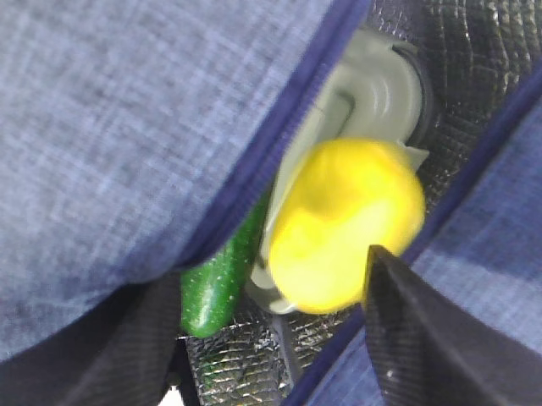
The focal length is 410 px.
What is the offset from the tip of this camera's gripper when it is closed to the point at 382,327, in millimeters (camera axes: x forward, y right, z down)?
(-21, 28, 8)

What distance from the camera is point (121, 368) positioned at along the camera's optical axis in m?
0.077

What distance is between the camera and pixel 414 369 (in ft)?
0.266

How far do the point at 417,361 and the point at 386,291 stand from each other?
0.066ft

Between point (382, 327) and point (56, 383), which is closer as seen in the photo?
point (56, 383)

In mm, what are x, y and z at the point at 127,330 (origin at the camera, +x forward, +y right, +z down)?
(80, -28, 27)

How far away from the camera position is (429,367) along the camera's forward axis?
2.88 inches

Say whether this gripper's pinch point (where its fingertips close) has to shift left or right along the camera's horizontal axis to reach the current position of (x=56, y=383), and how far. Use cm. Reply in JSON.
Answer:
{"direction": "left", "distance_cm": 3.0}

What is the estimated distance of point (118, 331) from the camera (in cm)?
7.7

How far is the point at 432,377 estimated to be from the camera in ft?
0.238

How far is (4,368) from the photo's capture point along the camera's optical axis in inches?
2.56

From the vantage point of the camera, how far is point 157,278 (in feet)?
0.326

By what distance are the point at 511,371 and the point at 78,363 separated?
0.067 metres

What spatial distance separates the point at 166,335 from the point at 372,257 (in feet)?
0.186

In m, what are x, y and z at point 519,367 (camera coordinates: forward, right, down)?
(0.064, 0.038, 0.028)

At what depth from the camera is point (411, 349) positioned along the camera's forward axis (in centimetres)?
8.3

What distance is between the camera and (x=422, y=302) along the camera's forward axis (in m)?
0.087

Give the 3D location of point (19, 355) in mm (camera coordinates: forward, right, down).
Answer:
(69, -42, 28)

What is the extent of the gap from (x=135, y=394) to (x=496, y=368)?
6.7 centimetres

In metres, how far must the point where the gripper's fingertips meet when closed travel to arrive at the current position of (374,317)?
0.032
